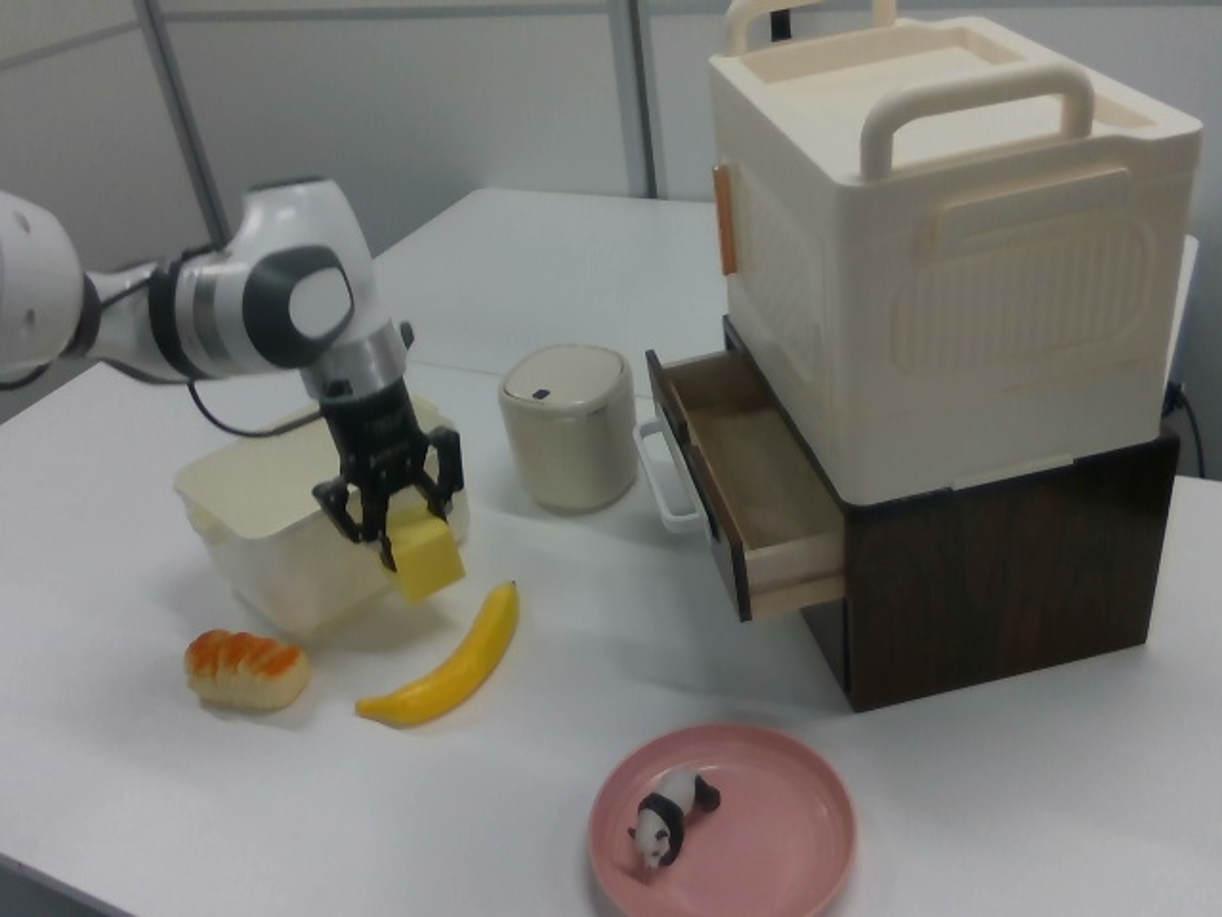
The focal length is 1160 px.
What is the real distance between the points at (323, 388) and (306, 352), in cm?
9.1
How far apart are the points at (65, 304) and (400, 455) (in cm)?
39.1
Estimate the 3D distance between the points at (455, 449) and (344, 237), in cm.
22.8
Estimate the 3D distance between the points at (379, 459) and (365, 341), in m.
0.119
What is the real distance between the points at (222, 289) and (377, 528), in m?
0.276
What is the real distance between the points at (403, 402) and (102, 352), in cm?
24.6
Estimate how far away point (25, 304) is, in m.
0.643
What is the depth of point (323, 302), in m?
0.877
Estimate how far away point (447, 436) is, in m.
1.053
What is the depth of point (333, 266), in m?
0.888
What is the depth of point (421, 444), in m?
1.039
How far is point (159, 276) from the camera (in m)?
0.874
